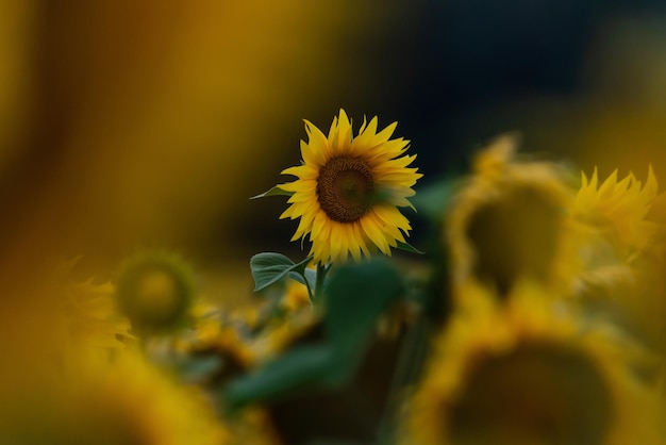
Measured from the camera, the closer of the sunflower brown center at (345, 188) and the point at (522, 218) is the point at (522, 218).
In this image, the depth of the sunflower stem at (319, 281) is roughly 161.9cm.
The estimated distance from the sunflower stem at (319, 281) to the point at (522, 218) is 69.1cm.
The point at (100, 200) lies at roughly 94.6cm from the camera.
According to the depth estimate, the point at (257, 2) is 91.4cm from the camera.
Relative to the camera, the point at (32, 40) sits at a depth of 91.6cm.
